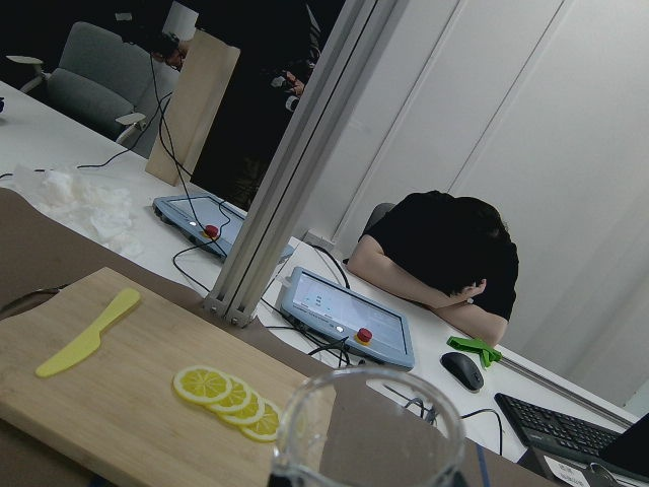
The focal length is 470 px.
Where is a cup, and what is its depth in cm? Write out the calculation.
Position in the image: (361, 426)
Edge pixels: (280, 426), (462, 426)
Apparent span = 462 − 280 = 182 px
True span ≈ 5.0 cm
Distance from the camera = focal length × true span ÷ apparent span = 470 × 5.0 ÷ 182 = 12.9 cm
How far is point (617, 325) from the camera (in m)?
2.181
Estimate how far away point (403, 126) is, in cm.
237.4
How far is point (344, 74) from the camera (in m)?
0.528
